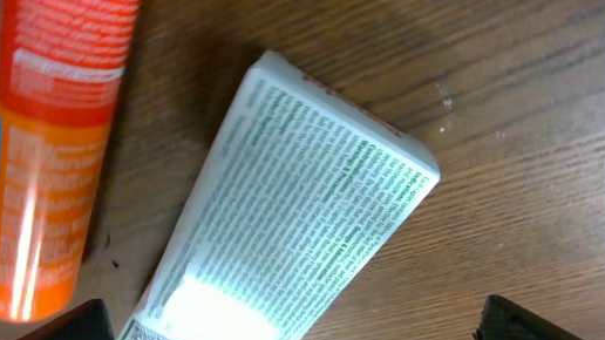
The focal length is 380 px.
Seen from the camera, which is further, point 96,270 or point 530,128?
point 96,270

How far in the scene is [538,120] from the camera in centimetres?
10.9

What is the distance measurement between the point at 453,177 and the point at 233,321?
79 mm

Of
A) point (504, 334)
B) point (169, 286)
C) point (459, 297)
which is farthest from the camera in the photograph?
point (459, 297)

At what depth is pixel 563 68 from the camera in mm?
104

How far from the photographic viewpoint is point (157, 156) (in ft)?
0.40

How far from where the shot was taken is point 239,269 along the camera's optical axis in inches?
3.99

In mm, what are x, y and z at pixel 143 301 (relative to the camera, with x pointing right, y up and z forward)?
(-47, -39, 110)

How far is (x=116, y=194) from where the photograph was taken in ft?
0.42

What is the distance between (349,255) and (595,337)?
11.1 cm

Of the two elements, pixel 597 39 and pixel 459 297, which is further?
pixel 459 297

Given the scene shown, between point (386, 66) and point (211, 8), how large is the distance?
5.0cm

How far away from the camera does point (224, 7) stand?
0.10m

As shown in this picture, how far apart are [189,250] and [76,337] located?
0.03m

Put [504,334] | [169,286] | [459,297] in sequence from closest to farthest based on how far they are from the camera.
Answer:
[504,334] → [169,286] → [459,297]

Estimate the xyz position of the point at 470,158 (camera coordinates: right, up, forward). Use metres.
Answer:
(0.051, 0.003, 0.115)

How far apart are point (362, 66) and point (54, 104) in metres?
0.08

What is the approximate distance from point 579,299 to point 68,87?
0.559 feet

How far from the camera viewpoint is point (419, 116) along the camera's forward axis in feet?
0.37

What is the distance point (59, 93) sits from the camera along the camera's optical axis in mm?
87

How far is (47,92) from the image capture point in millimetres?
86

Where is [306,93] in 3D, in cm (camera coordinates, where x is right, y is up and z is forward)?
(0.1, 1.7, 8.6)

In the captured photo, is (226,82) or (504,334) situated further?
(226,82)
